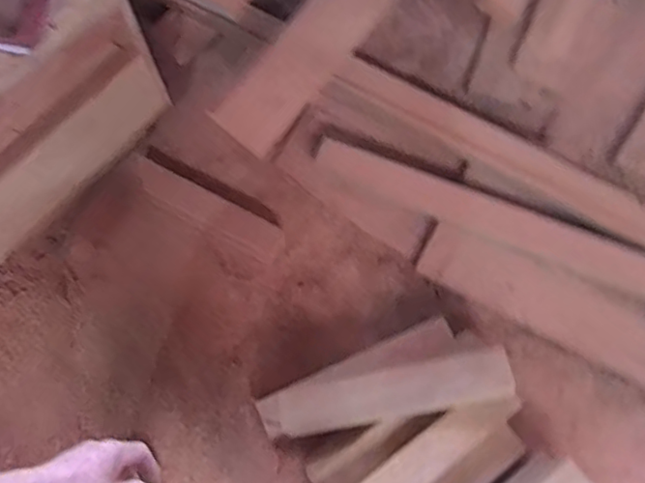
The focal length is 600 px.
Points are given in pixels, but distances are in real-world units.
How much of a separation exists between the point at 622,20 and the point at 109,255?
129.9 centimetres

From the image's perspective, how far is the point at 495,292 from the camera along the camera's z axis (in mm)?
1374

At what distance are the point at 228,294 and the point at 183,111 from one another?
0.487 meters

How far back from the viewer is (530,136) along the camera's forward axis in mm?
1455

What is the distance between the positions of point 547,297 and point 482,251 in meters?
0.170

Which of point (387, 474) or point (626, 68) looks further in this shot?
point (626, 68)

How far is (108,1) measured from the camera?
43.70 inches

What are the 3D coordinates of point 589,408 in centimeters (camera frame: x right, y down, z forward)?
(56.6, 35.5, 130.8)

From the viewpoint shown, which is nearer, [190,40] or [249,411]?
[249,411]

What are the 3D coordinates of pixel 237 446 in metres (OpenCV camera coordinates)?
(-0.184, 0.443, 1.289)

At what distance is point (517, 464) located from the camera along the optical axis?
123.8 centimetres

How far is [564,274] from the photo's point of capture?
4.381 ft

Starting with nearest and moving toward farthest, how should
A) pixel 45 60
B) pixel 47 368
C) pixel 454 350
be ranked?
pixel 45 60, pixel 454 350, pixel 47 368

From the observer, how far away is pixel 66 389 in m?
1.365

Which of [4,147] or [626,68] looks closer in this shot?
[4,147]

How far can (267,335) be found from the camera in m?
1.387

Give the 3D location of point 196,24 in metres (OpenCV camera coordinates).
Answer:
(-0.313, -0.540, 1.484)

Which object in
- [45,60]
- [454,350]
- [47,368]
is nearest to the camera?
[45,60]

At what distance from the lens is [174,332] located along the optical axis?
4.580ft

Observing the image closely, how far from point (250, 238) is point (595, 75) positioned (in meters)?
0.883

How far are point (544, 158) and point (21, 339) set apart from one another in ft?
4.273

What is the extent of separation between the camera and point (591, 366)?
1313 millimetres

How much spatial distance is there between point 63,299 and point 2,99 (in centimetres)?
53.7
